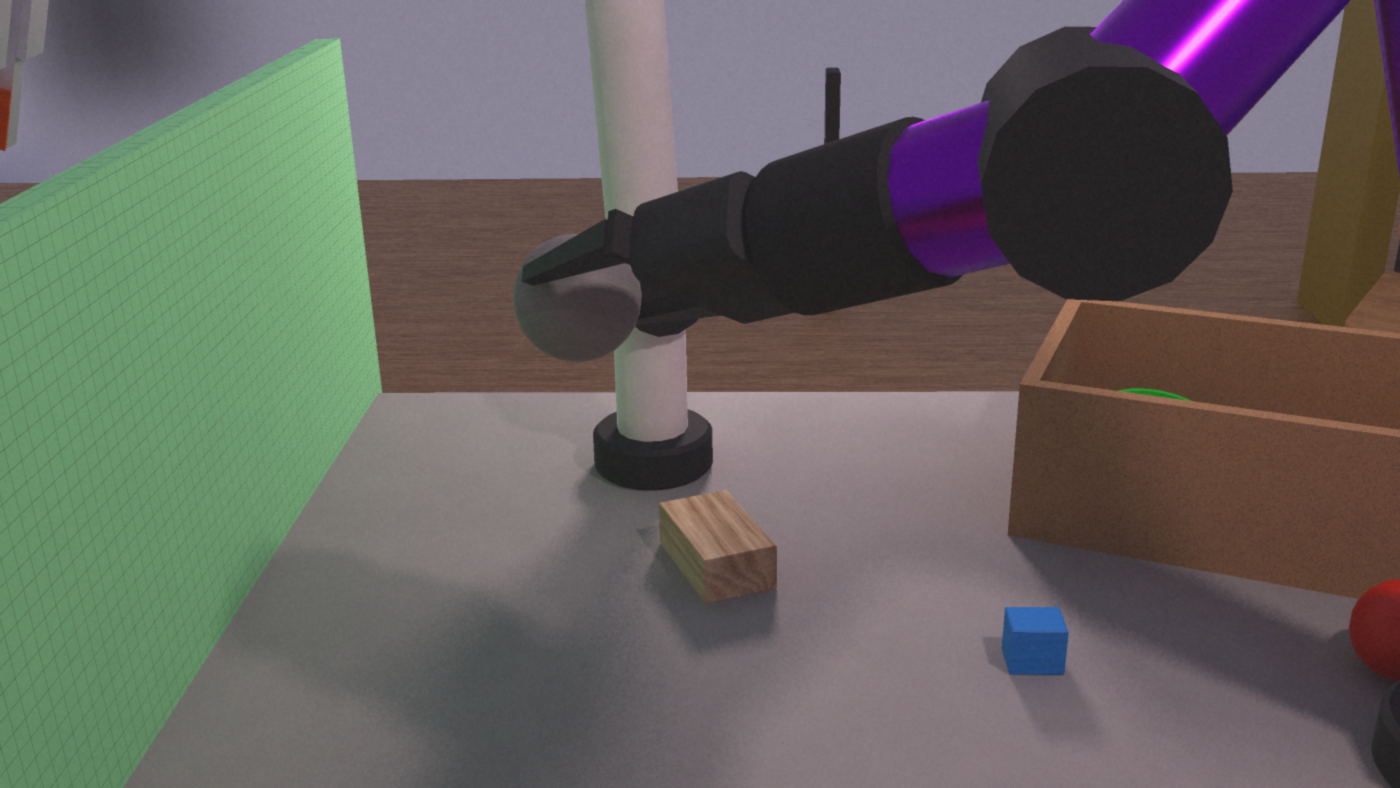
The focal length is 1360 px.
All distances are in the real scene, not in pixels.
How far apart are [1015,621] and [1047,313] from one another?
3314 mm

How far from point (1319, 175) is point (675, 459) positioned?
11.251 feet

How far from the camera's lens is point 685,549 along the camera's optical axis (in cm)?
93.8

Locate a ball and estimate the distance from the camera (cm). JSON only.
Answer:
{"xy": [578, 309], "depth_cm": 67.9}

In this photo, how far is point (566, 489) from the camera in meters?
1.08

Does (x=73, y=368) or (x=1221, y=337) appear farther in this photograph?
(x=1221, y=337)

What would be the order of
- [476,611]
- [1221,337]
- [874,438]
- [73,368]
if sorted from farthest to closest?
[874,438] → [1221,337] → [476,611] → [73,368]

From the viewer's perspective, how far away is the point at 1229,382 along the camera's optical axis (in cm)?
107.8

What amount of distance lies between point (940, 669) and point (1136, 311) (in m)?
0.39

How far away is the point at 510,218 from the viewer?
506.7cm

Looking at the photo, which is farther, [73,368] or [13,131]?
[13,131]

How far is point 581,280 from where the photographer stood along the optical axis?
679 millimetres

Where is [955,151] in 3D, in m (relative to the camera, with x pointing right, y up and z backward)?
(0.097, 0.092, -0.517)

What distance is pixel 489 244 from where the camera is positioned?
4.76 metres

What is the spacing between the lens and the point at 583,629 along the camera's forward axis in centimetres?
89.1

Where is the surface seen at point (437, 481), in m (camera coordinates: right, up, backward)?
(-0.211, -0.070, -1.093)

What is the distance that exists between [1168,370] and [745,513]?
1.255 ft

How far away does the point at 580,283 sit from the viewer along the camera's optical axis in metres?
0.68
